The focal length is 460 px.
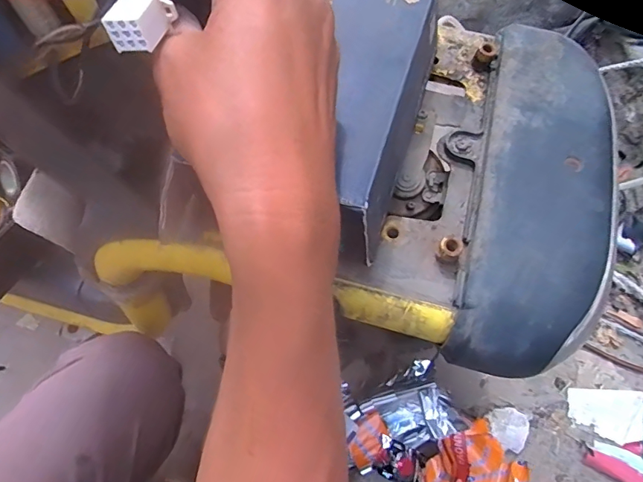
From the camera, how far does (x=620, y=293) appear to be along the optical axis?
84.7 centimetres

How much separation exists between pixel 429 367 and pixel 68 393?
525mm

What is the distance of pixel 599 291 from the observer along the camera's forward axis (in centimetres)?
28.8

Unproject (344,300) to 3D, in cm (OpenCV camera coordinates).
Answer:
(1.5, 3.8, 29.6)

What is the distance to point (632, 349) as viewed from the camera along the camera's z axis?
31.49 inches

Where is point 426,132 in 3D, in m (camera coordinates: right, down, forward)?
(0.076, -0.080, 0.337)

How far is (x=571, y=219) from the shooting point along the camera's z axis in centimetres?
29.3

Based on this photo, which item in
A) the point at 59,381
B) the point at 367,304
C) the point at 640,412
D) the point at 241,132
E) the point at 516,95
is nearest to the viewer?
the point at 241,132

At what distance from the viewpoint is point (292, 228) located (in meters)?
0.18

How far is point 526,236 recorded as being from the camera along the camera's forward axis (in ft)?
0.95

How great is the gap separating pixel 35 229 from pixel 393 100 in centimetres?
30.7

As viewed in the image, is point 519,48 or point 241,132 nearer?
point 241,132

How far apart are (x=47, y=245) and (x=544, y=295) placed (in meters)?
0.51

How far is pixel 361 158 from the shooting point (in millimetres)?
244

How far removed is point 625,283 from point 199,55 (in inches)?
35.66

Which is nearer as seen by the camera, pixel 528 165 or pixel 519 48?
pixel 528 165

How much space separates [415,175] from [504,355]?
0.14 metres

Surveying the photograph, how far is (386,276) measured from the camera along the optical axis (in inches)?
11.56

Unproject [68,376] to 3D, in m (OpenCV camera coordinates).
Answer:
(-0.230, 0.124, 0.421)

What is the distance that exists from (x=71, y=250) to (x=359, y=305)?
26.2 centimetres

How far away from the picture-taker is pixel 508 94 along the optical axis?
0.34 meters

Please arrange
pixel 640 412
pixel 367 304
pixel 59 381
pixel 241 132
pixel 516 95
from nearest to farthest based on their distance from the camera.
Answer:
pixel 241 132, pixel 367 304, pixel 516 95, pixel 59 381, pixel 640 412

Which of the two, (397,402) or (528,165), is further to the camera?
(397,402)
